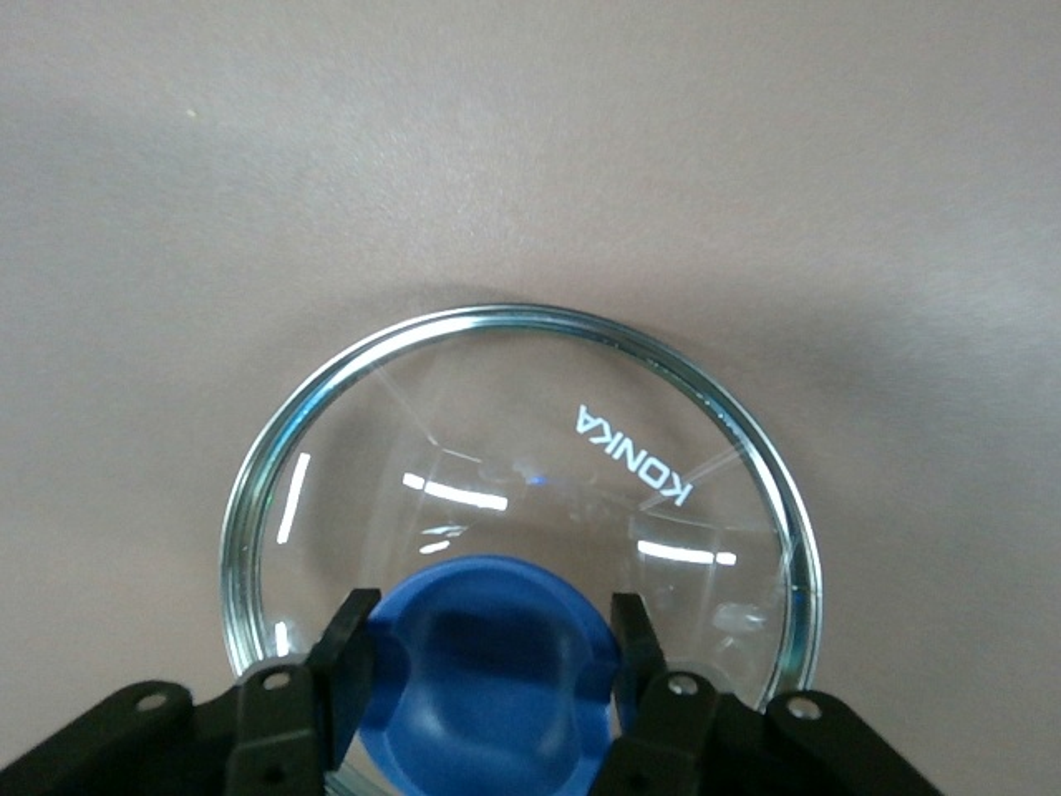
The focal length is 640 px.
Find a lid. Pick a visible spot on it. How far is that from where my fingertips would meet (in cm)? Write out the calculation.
Where the fingertips would meet: pixel (495, 648), depth ≈ 16.4 cm
Lid: pixel (547, 438), depth ≈ 19.9 cm
Forward = object depth - fingertip depth = 19.9 - 16.4 = 3.5 cm
Right of the fingertips ≈ 1.4 cm
Down from the fingertips ≈ -5.2 cm
Distance = √(forward² + right² + down²) = √(3.5² + 1.4² + (-5.2)²) = 6.4 cm
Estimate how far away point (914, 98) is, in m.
0.187
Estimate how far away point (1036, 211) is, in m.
0.191
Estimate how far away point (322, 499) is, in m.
0.213
